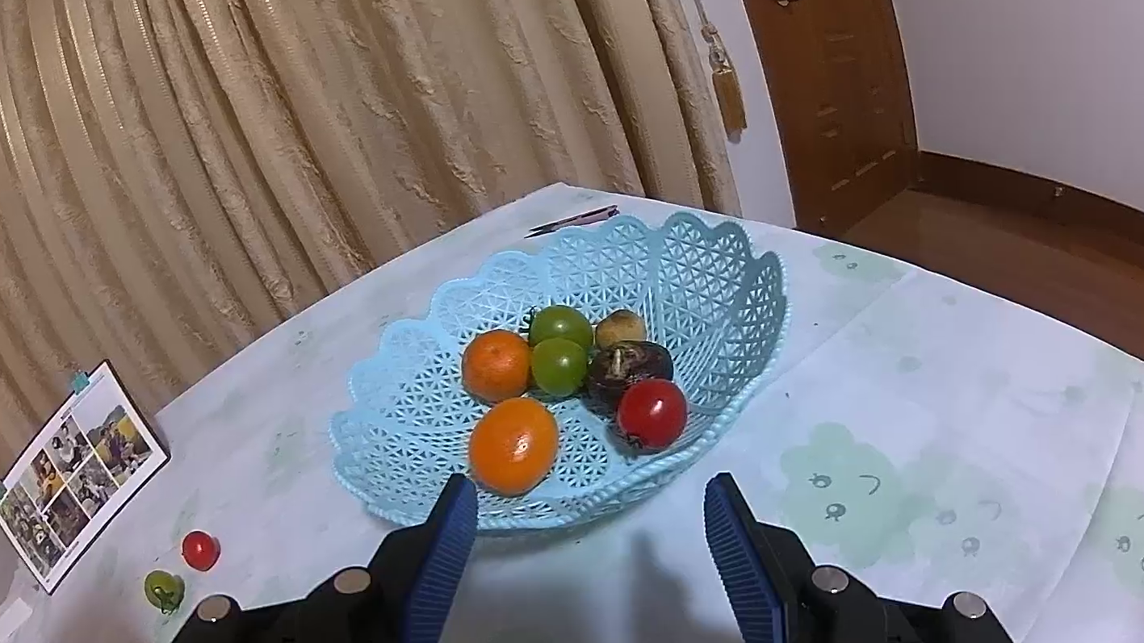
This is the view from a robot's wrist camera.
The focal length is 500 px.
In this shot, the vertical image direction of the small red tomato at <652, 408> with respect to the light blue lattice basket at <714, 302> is down.
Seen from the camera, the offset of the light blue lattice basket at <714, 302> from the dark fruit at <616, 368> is 0.05 m right, 0.03 m up and 0.02 m forward.
